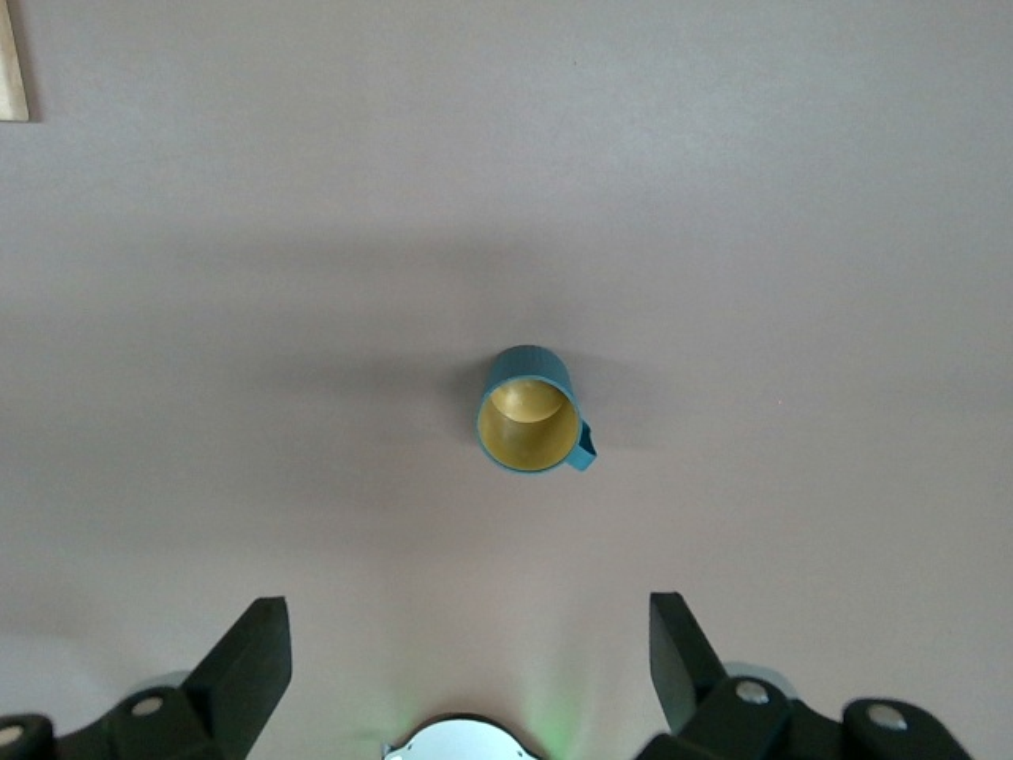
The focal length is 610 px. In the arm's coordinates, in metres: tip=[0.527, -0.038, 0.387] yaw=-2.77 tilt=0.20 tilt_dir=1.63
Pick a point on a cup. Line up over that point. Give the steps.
Cup: at (527, 415)
Where the gripper would land: (521, 314)
Offset right in the picture ≈ 0.005 m
Offset up in the picture ≈ -0.092 m
Picture right, in the arm's axes = (cos(yaw), sin(yaw)) = (cos(-2.77), sin(-2.77)) = (-0.932, -0.363)
Picture up, in the arm's axes = (-sin(yaw), cos(yaw)) = (0.363, -0.932)
Move = offset right * picture right + offset up * picture up = 0.005 * (-0.932, -0.363) + (-0.092) * (0.363, -0.932) = (-0.038, 0.084) m
Target = tip + move = (0.527, -0.038) + (-0.038, 0.084) = (0.489, 0.046) m
Length of the move = sqrt((-0.038)^2 + 0.084^2) = 0.092 m
Lined up to begin with (within 0.02 m)? 0.092 >= 0.02, so no
